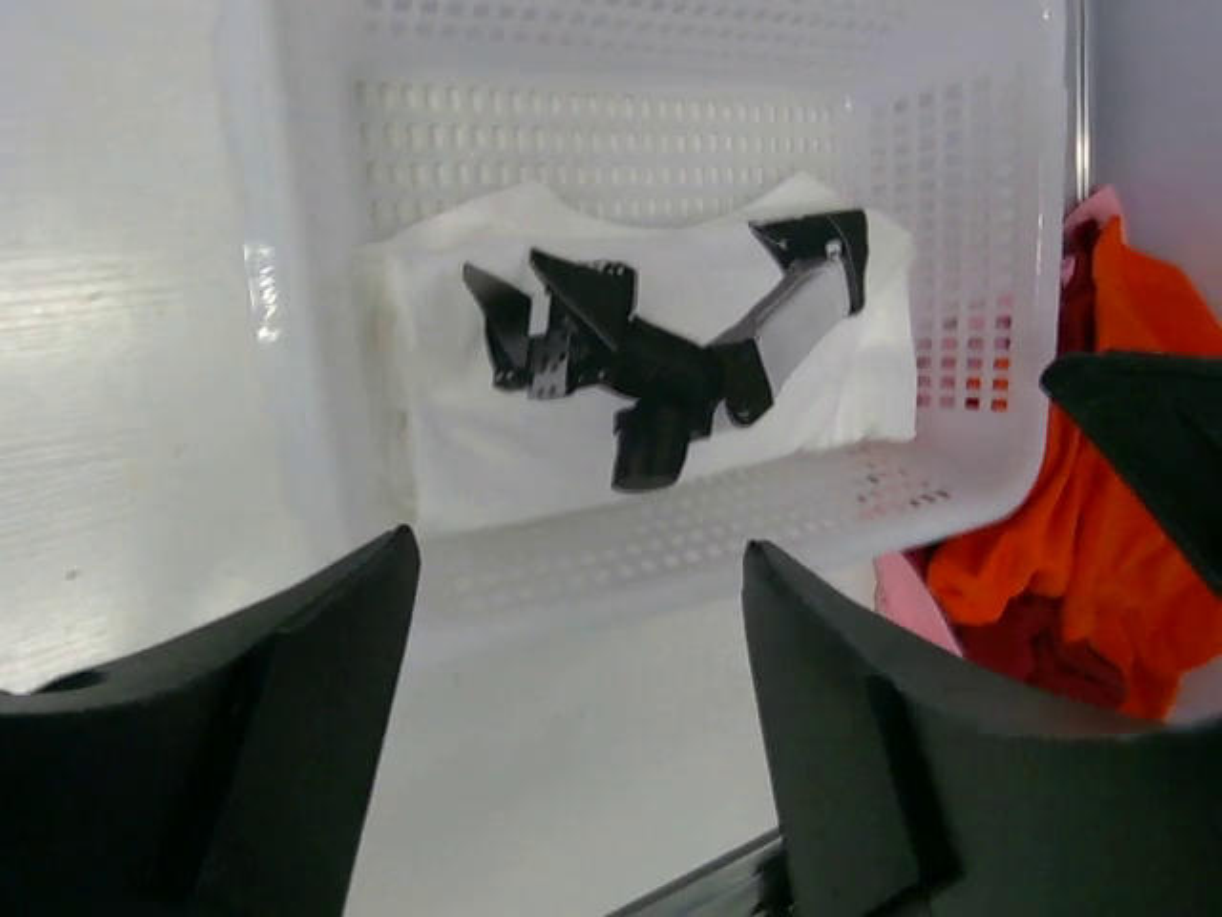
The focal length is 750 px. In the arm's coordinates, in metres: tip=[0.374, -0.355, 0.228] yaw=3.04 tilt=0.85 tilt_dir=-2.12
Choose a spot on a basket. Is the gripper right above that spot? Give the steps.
Basket: at (379, 113)
Going straight down, the gripper lands at: (401, 450)
Offset right in the picture ≈ -0.001 m
Offset up in the picture ≈ 0.142 m
Picture right, in the arm's axes = (cos(yaw), sin(yaw)) = (cos(3.04), sin(3.04)) = (-0.995, 0.101)
Picture up, in the arm's axes = (-sin(yaw), cos(yaw)) = (-0.101, -0.995)
Move = offset right * picture right + offset up * picture up = -0.001 * (-0.995, 0.101) + 0.142 * (-0.101, -0.995) = (-0.013, -0.141) m
Target = tip + move = (0.374, -0.355) + (-0.013, -0.141) = (0.361, -0.496) m
Distance to move = sqrt((-0.013)^2 + (-0.141)^2) = 0.142 m
Lined up (within 0.02 m)? 0.142 >= 0.02, so no
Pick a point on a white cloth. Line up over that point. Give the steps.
White cloth: at (485, 457)
Going straight down, the gripper lands at: (401, 450)
Offset right in the picture ≈ 0.035 m
Offset up in the picture ≈ -0.004 m
Picture right, in the arm's axes = (cos(yaw), sin(yaw)) = (cos(3.04), sin(3.04)) = (-0.995, 0.101)
Picture up, in the arm's axes = (-sin(yaw), cos(yaw)) = (-0.101, -0.995)
Move = offset right * picture right + offset up * picture up = 0.035 * (-0.995, 0.101) + (-0.004) * (-0.101, -0.995) = (-0.034, 0.008) m
Target = tip + move = (0.374, -0.355) + (-0.034, 0.008) = (0.340, -0.347) m
Distance to move = sqrt((-0.034)^2 + 0.008^2) = 0.035 m
Lined up already (within 0.02 m)? 0.035 >= 0.02, so no
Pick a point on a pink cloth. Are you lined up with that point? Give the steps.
Pink cloth: at (905, 602)
Going straight down, the gripper lands at: (401, 450)
Offset right in the picture ≈ 0.313 m
Offset up in the picture ≈ -0.113 m
Picture right, in the arm's axes = (cos(yaw), sin(yaw)) = (cos(3.04), sin(3.04)) = (-0.995, 0.101)
Picture up, in the arm's axes = (-sin(yaw), cos(yaw)) = (-0.101, -0.995)
Move = offset right * picture right + offset up * picture up = 0.313 * (-0.995, 0.101) + (-0.113) * (-0.101, -0.995) = (-0.300, 0.144) m
Target = tip + move = (0.374, -0.355) + (-0.300, 0.144) = (0.074, -0.211) m
Distance to move = sqrt((-0.300)^2 + 0.144^2) = 0.333 m
Lined up (within 0.02 m)? 0.333 >= 0.02, so no
